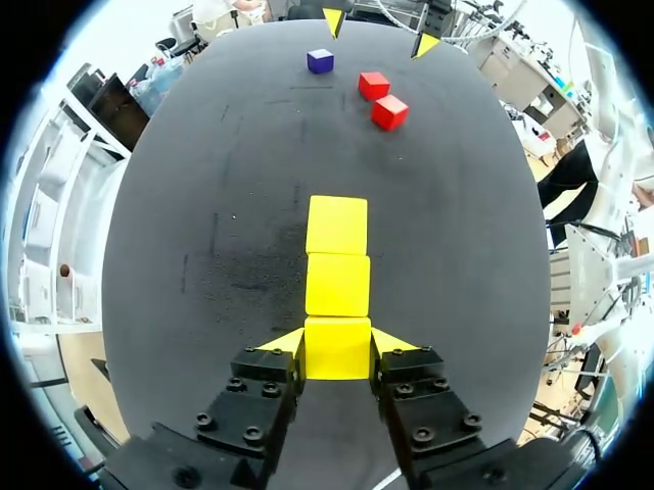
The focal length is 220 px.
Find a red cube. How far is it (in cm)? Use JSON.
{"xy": [389, 109], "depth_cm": 20.2}
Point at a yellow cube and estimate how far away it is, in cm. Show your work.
Pixel: (337, 227)
Endpoints: (308, 224), (366, 225)
Size in pixels = √((366 - 308)² + (225 - 224)²) = 58 px
True size ≈ 2.8 cm
Depth = focal length · true size / size in pixels = 220 · 2.8 / 58 = 10.6 cm
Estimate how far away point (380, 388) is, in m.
0.07
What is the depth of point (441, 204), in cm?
21.7
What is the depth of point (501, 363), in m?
0.19
